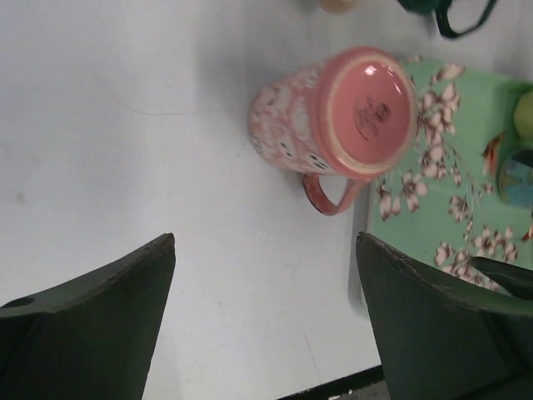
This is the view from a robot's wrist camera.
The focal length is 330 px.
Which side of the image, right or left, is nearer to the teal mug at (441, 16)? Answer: right
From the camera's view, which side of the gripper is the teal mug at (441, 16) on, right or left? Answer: right
